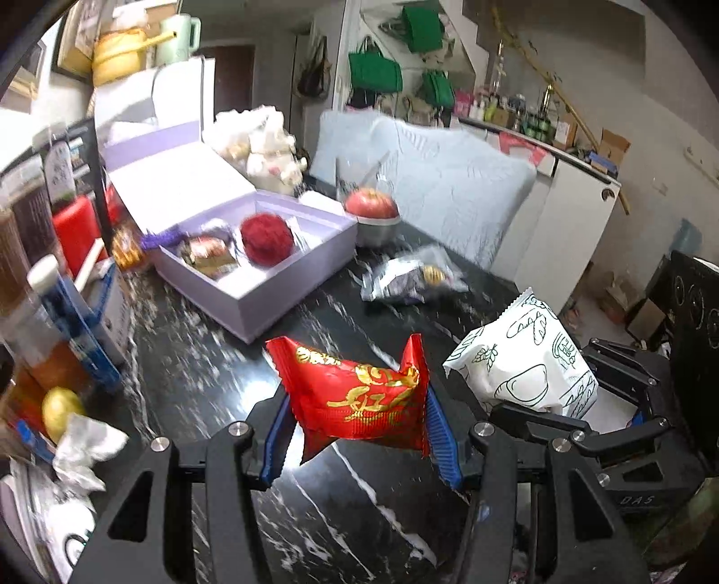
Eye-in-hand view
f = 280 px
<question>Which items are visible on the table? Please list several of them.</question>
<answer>Lavender box, red packet, silvery bag, patterned white bag, bottles</answer>
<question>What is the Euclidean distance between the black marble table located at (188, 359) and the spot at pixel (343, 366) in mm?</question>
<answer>223</answer>
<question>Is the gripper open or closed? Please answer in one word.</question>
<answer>Open</answer>
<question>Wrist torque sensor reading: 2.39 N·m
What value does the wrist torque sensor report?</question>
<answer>The wrist torque sensor reports 2.39 N·m.</answer>
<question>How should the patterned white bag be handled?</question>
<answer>It should be grasped gently so that the bag is not torn and its contents are not crushed.</answer>
